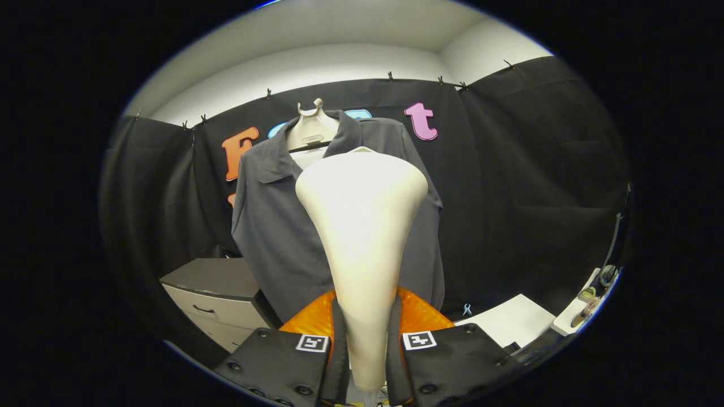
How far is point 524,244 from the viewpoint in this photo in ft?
2.81

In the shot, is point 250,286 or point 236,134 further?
point 236,134

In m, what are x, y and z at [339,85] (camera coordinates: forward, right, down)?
(0.923, -0.178, -0.929)

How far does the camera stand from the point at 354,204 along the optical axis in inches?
4.30

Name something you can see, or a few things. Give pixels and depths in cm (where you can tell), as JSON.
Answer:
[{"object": "grey drawer cabinet", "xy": [218, 297]}, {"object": "pale mannequin bust", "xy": [310, 133], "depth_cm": 36.7}, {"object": "garment steamer", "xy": [362, 226], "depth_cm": 10.8}, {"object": "black cloth wall", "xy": [537, 186]}, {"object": "dark grey shirt", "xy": [277, 237], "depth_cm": 36.1}]

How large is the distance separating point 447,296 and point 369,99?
163.5 cm

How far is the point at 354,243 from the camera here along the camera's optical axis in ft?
0.35

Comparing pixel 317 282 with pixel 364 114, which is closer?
pixel 317 282

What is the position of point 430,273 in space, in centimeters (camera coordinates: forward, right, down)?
(35.8, 13.5, 15.2)

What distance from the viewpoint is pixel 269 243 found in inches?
14.18

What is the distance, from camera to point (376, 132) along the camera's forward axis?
1.189 feet

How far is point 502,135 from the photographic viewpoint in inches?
33.25

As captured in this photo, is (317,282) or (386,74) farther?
(386,74)

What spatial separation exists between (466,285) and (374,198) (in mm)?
1403

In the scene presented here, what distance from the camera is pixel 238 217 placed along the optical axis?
344 mm

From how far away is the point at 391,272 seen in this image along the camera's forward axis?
10.9 centimetres

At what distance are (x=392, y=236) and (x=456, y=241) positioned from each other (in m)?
1.13

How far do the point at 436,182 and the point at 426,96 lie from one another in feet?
2.22
